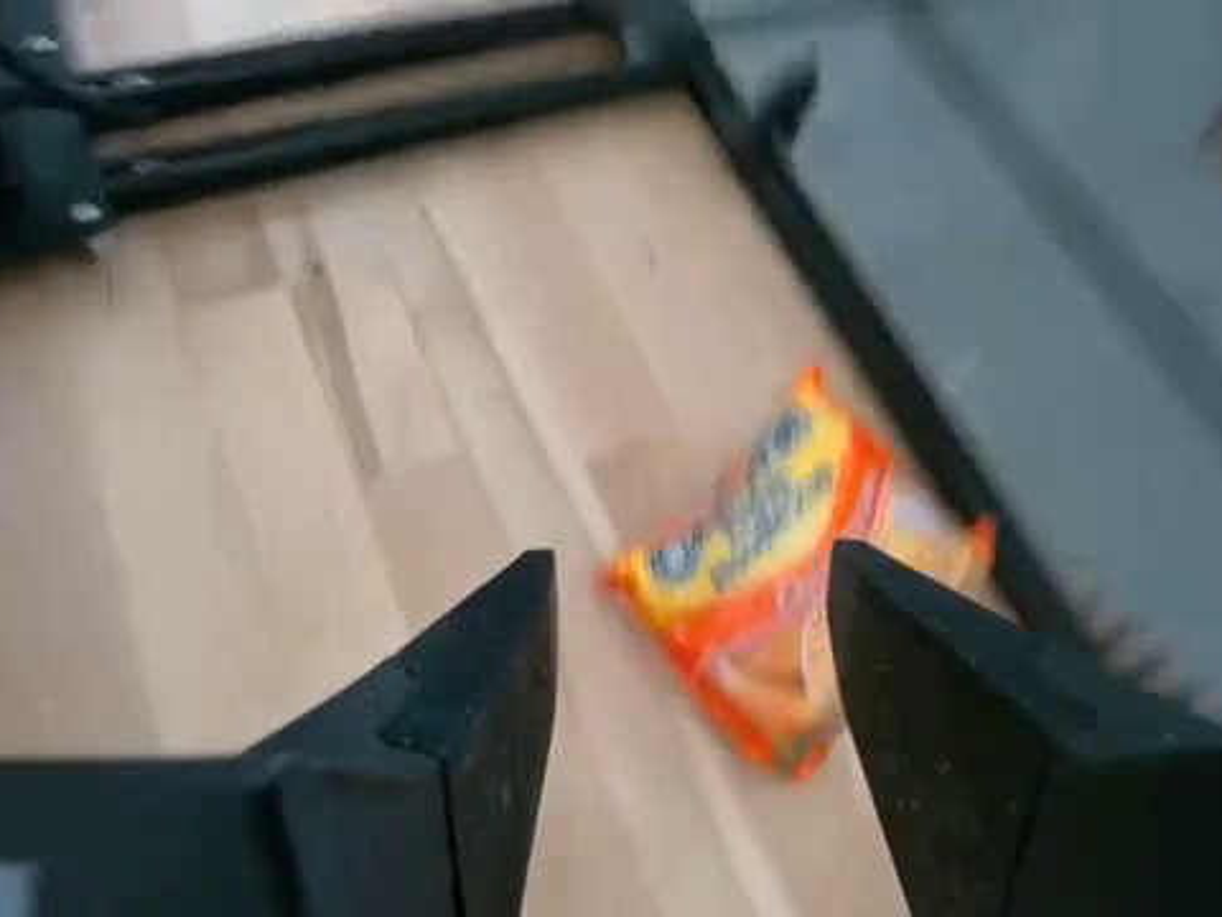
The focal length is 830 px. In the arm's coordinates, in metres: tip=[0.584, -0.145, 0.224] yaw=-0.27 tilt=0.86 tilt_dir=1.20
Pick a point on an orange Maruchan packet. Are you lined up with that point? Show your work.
Orange Maruchan packet: pixel (724, 587)
Going straight down, the gripper lands at: (562, 800)
Offset right in the picture ≈ 0.057 m
Offset up in the picture ≈ 0.073 m
Picture right, in the arm's axes = (cos(yaw), sin(yaw)) = (cos(-0.27), sin(-0.27)) = (0.964, -0.267)
Picture up, in the arm's axes = (-sin(yaw), cos(yaw)) = (0.267, 0.964)
Move = offset right × picture right + offset up × picture up = 0.057 × (0.964, -0.267) + 0.073 × (0.267, 0.964) = (0.074, 0.055) m
New position = tip + move = (0.584, -0.145) + (0.074, 0.055) = (0.658, -0.090) m
Length of the move = √(0.074² + 0.055²) = 0.092 m
Lined up (within 0.02 m)? 0.092 ≥ 0.02, so no
